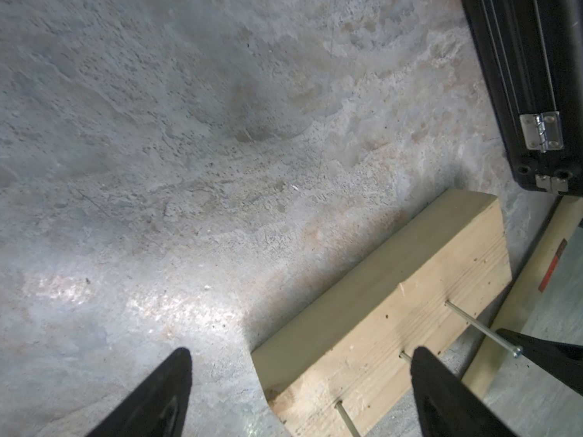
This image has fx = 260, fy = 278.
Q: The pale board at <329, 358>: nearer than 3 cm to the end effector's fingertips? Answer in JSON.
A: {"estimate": false}
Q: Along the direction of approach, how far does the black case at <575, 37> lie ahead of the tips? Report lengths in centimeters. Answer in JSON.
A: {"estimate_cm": 12.8}
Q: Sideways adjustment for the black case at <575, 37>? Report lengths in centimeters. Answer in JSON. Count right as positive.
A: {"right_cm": 17.1}
